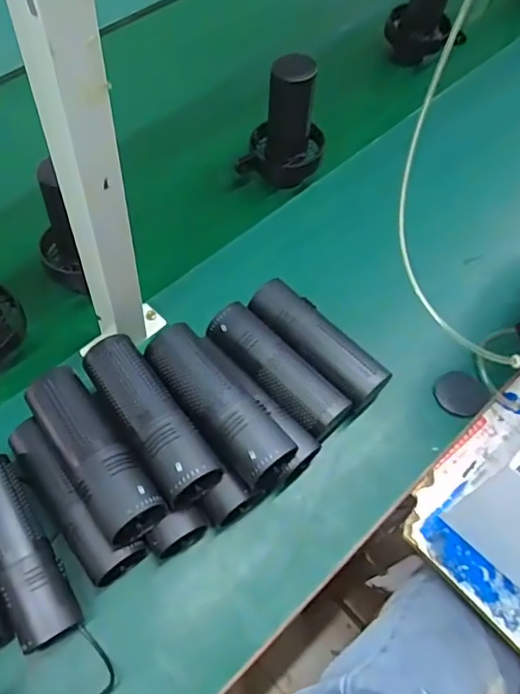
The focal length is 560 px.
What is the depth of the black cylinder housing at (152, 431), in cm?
51.5
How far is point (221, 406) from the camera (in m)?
0.497
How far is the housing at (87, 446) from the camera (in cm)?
49.3
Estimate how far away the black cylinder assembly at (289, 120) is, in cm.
70.8
